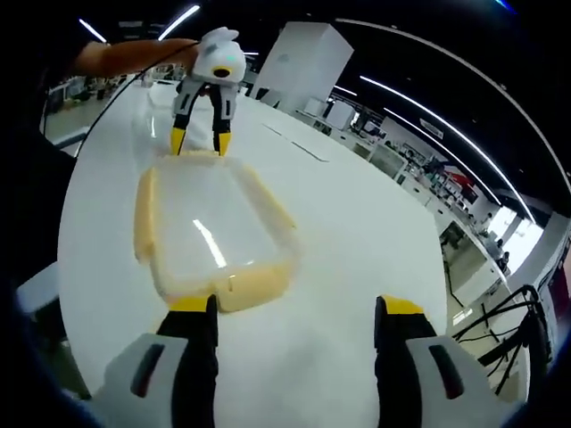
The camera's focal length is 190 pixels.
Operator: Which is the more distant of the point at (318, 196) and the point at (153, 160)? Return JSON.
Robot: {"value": "point at (318, 196)"}
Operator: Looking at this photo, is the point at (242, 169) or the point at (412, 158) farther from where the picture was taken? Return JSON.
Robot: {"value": "point at (412, 158)"}
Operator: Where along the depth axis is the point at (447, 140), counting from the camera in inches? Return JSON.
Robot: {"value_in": 149.8}
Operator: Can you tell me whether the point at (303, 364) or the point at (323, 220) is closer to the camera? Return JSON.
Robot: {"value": "point at (303, 364)"}
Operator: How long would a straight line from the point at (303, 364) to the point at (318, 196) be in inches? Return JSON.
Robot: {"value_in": 10.3}
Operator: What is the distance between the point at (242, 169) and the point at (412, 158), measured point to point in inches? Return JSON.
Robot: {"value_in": 234.1}
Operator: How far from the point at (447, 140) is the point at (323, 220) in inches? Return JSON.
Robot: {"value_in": 239.9}
